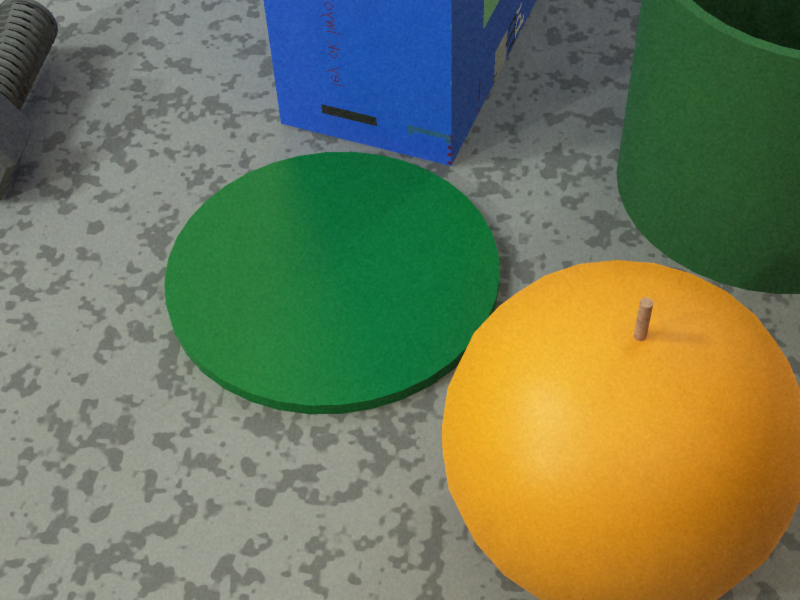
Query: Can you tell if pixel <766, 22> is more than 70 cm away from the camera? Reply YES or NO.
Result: NO.
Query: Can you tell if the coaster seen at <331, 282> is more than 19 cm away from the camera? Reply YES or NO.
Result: YES.
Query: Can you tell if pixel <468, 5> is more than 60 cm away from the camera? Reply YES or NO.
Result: NO.
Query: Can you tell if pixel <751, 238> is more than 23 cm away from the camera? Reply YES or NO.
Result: YES.
